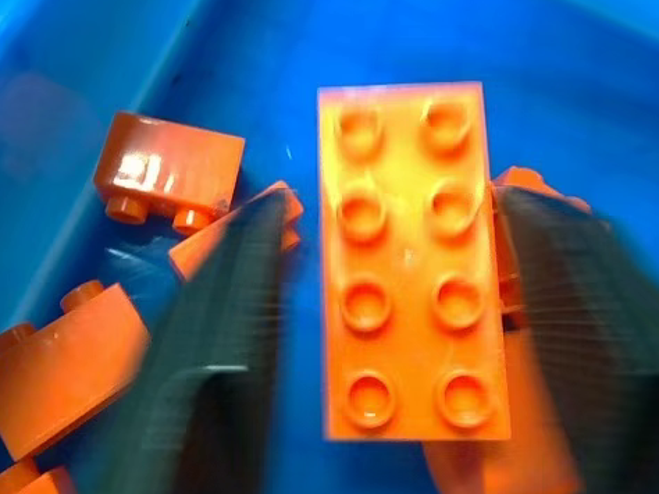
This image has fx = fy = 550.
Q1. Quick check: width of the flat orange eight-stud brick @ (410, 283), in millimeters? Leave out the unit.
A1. 30

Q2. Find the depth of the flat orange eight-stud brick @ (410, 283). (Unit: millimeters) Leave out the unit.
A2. 95

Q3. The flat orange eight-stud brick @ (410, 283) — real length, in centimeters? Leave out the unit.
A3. 6.2

